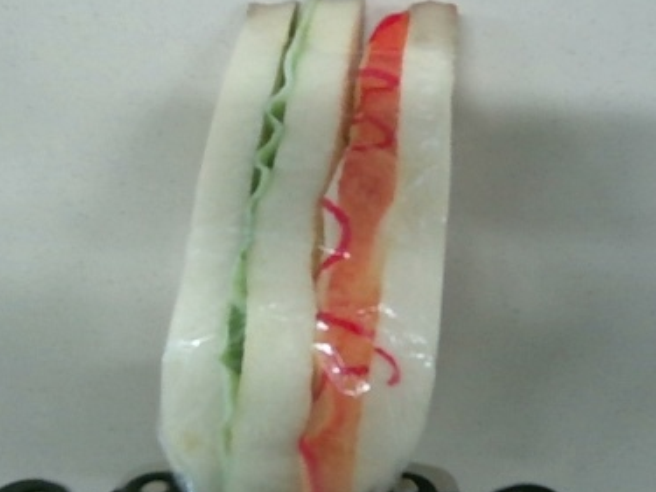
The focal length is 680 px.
Farther one, the sandwich at pixel (x=317, y=295) or the spot at (x=188, y=181)? -> the spot at (x=188, y=181)
Give the depth of the spot at (x=86, y=238) relative to the camera. -> 7.4 inches
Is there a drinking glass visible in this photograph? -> No, there is no drinking glass visible in the photograph.
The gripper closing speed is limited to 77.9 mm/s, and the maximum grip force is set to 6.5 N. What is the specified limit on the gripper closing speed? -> 77.9 mm/s
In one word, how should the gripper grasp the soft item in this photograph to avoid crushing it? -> Gently
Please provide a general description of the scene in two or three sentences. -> A sandwich made of white bread, wrapped in clear plastic, lies on a plain, pale surface. Its layers show a green, leafy-looking filling on one side and an orange-red filling with thin red strands on the other. Parts of dark, rounded objects are visible along the bottom edge of the image.
